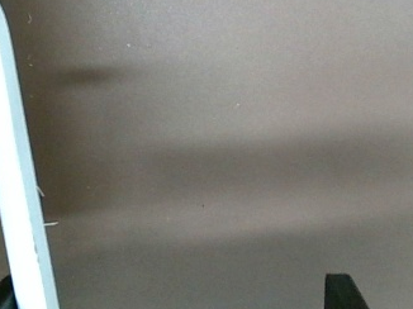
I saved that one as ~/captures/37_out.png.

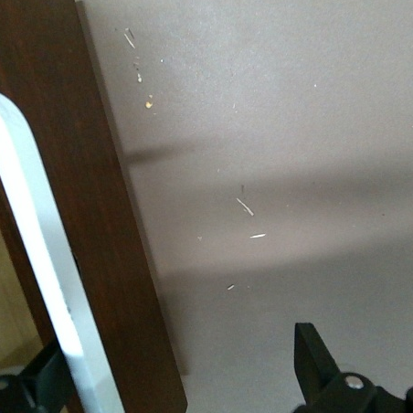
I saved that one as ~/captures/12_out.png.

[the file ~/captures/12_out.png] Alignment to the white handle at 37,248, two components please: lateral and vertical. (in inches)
1.9 to the left, then 2.0 up
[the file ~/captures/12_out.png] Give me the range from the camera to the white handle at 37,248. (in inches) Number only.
4.5
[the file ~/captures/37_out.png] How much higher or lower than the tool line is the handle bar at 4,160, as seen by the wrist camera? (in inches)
2.0 up
